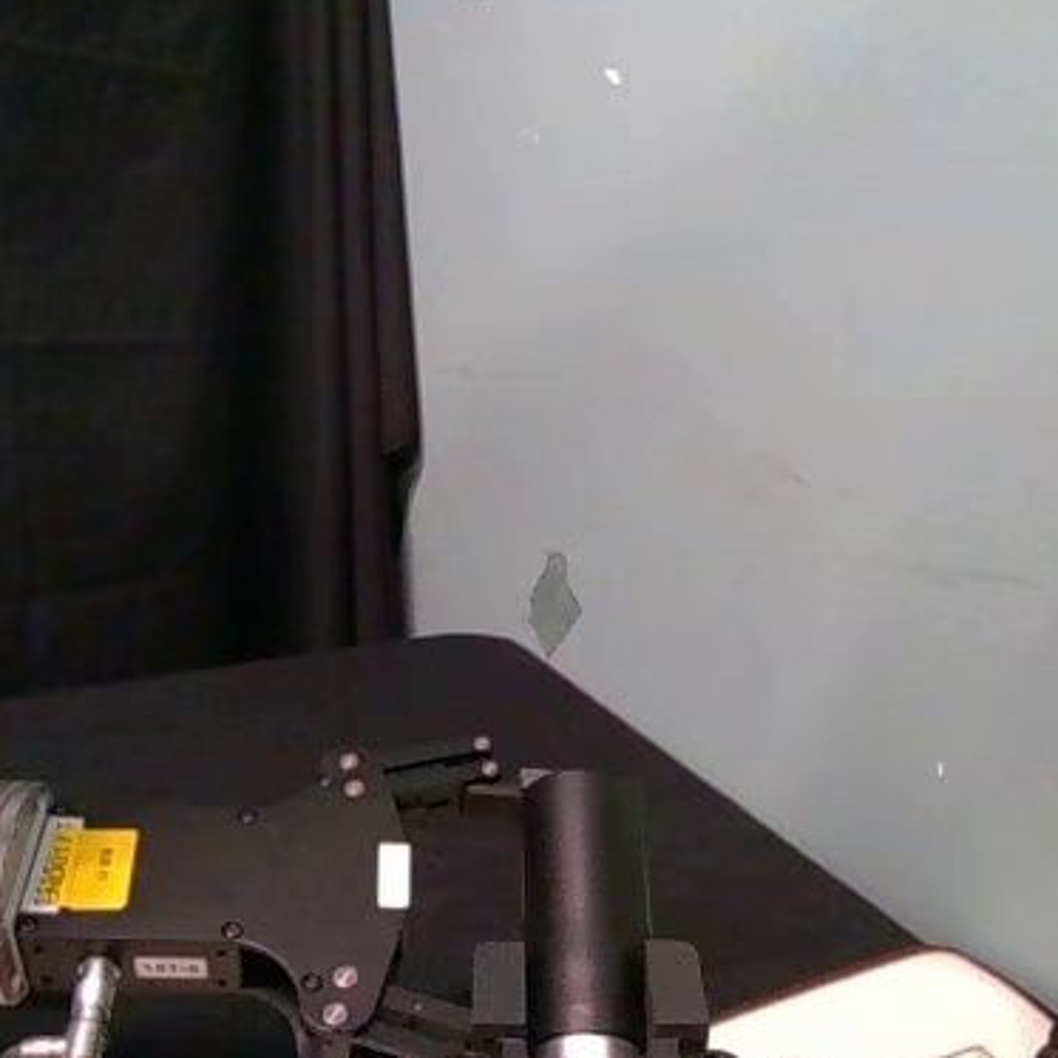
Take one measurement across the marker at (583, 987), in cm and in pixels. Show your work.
Real size: about 1.7 cm
Endpoints: (529, 987), (645, 987)
Size in the image = 645 - 529 = 116 px
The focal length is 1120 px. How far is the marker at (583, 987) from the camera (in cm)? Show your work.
Depth = focal length * real size / size in the image = 1120 * 1.7 / 116 = 16.4 cm
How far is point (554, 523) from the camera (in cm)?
77.0
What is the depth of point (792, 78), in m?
0.513
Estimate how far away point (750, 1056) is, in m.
0.426
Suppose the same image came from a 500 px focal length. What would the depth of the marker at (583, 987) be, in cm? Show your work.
Depth = focal length * real size / size in the image = 500 * 1.7 / 116 = 7.3 cm
